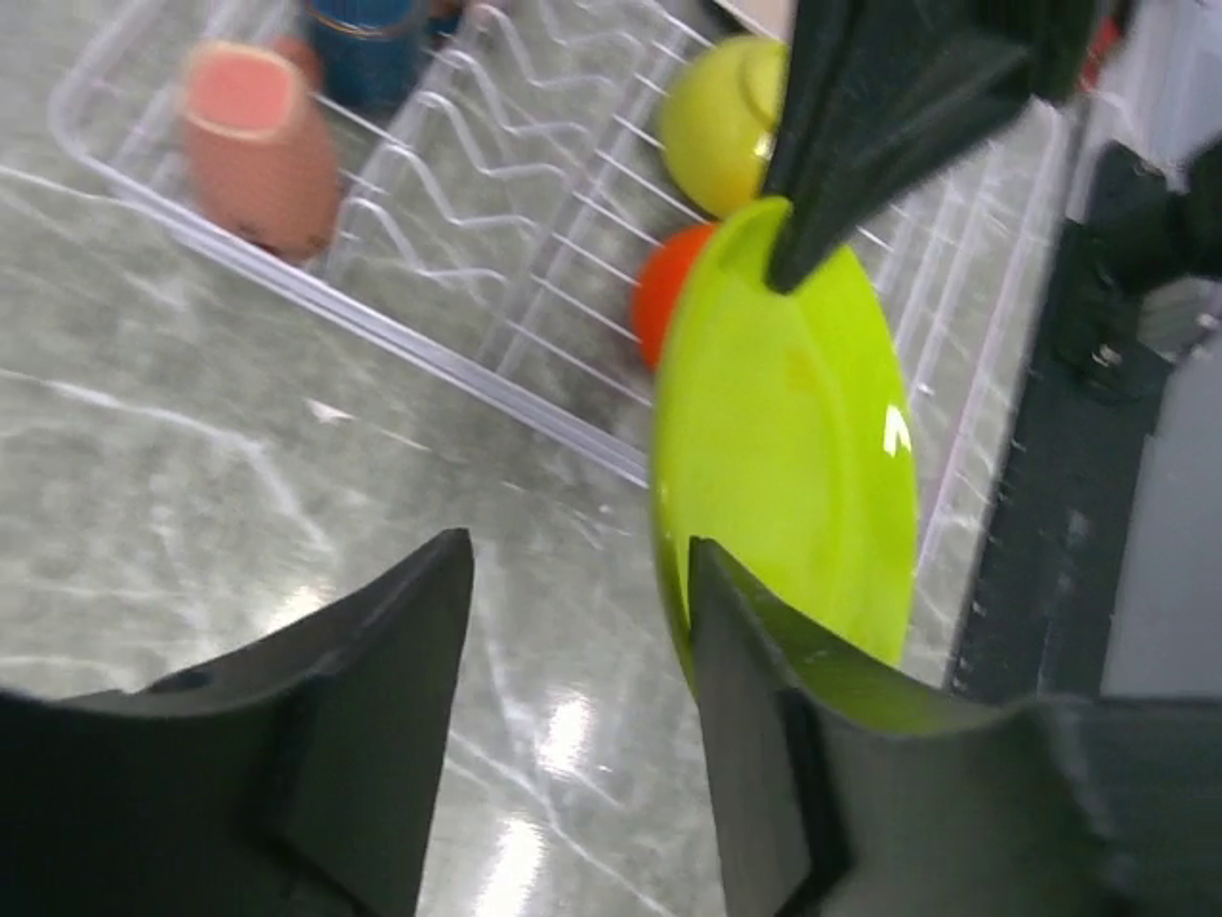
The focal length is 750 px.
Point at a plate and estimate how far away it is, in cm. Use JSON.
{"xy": [793, 423], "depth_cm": 22.2}
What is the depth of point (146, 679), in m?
0.35
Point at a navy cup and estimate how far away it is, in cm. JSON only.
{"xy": [373, 39], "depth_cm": 34.6}
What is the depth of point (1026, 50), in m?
0.17
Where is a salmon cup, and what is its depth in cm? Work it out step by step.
Location: (258, 172)
Endpoints: (245, 44), (275, 252)
Size in the image = sqrt((275 - 245)^2 + (252 - 44)^2) = 210 px
Physical size ≈ 8.8 cm
Distance from the camera = focal length * physical size / size in the image = 750 * 8.8 / 210 = 31.4 cm
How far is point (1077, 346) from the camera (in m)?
0.55
